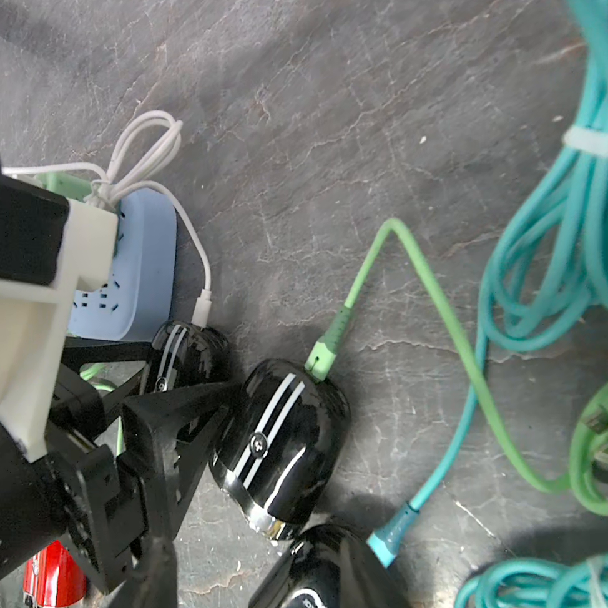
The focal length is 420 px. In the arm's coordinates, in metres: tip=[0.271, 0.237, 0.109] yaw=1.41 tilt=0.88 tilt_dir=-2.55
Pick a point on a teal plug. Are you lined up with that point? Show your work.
Teal plug: at (387, 539)
Spot straight below the gripper: (416, 484)
Gap right in the picture: about -0.007 m
Gap up in the picture: about -0.018 m
Picture right, in the arm's axes = (cos(yaw), sin(yaw)) = (cos(1.41), sin(1.41)) = (0.160, 0.987)
Picture up, in the arm's axes = (-sin(yaw), cos(yaw)) = (-0.987, 0.160)
Move = gap right * picture right + gap up * picture up = -0.007 * (0.160, 0.987) + (-0.018) * (-0.987, 0.160) = (0.017, -0.010) m
Target = tip + move = (0.271, 0.237) + (0.017, -0.010) = (0.288, 0.227) m
Length of the move = sqrt(0.017^2 + (-0.010)^2) = 0.01972 m
Lined up (within 0.02 m)? 0.01972 < 0.02, so yes
